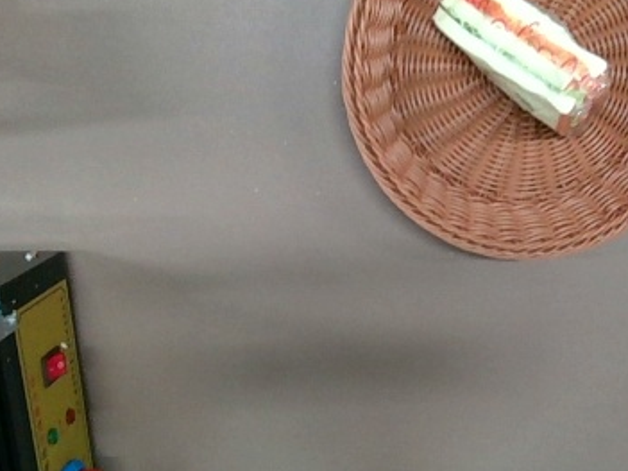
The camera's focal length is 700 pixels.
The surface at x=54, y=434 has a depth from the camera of 59 cm.
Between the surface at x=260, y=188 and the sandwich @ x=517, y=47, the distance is 25 cm.
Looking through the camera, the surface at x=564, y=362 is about 62 cm away.
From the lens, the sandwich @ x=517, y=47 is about 48 cm away.
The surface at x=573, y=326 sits 61 cm from the camera.
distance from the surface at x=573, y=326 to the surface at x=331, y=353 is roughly 23 cm
